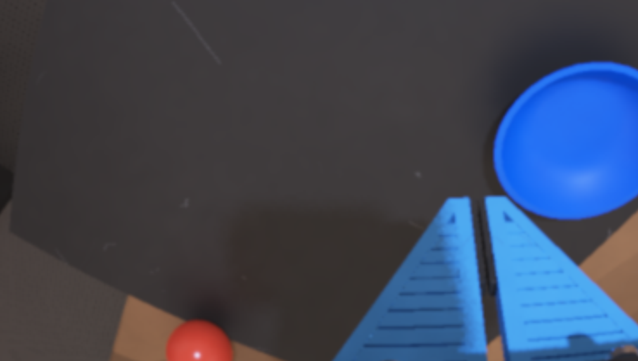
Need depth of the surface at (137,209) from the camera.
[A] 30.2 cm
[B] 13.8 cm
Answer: [A] 30.2 cm
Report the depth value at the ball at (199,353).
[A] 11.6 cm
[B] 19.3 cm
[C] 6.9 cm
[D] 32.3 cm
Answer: [D] 32.3 cm
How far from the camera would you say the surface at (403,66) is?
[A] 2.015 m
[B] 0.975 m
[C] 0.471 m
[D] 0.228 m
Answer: [D] 0.228 m
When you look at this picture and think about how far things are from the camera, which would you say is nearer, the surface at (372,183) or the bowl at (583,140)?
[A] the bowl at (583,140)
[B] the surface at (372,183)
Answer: [A] the bowl at (583,140)
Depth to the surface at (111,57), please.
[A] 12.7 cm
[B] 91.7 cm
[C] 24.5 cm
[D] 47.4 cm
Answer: [C] 24.5 cm
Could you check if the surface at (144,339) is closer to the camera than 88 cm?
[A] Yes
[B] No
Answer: [A] Yes
